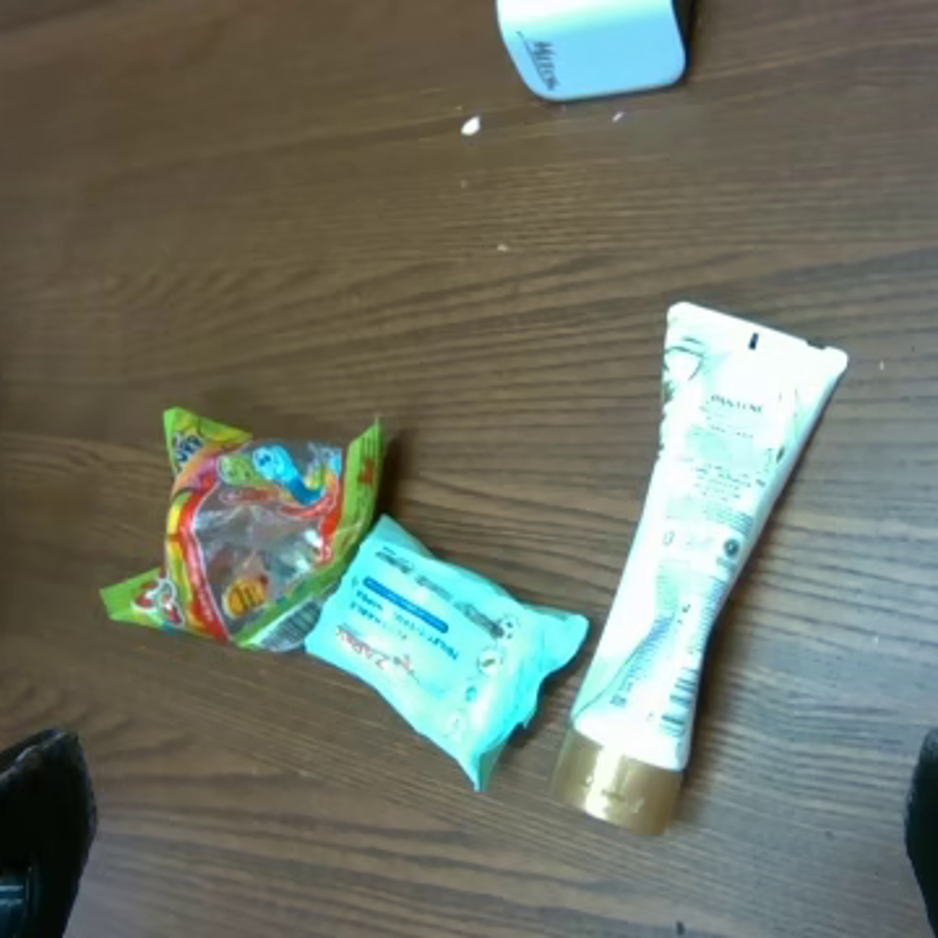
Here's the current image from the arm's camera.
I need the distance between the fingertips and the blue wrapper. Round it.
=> About 29 centimetres
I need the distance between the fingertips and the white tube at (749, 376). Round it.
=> About 28 centimetres
